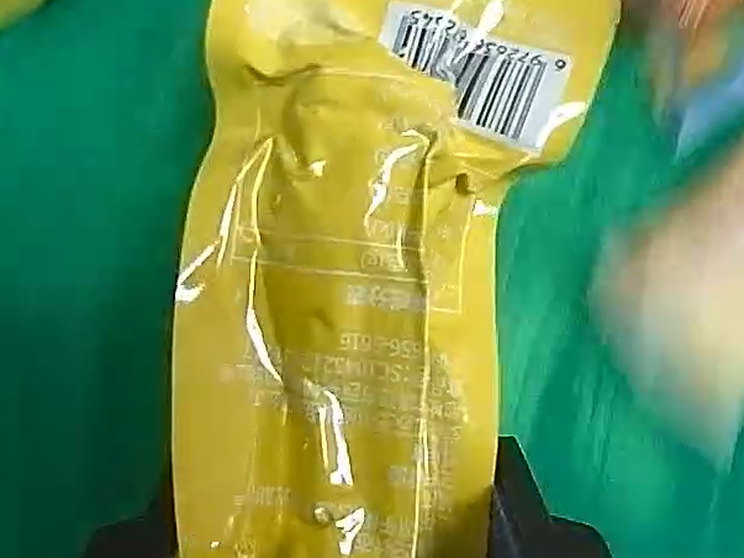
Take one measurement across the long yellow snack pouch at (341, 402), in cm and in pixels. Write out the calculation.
Real size ~ 4.6 cm
Opposite edges: (169, 364), (496, 437)
Apparent size = sqrt((496 - 169)**2 + (437 - 364)**2) = 335 px
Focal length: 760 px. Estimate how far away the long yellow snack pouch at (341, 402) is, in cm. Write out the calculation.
Distance = focal length * real size / apparent size = 760 * 4.6 / 335 = 10.4 cm
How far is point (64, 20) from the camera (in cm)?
16.8
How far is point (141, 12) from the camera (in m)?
0.170
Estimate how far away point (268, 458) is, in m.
0.098
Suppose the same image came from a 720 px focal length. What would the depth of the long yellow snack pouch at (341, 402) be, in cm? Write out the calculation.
Distance = focal length * real size / apparent size = 720 * 4.6 / 335 = 9.9 cm
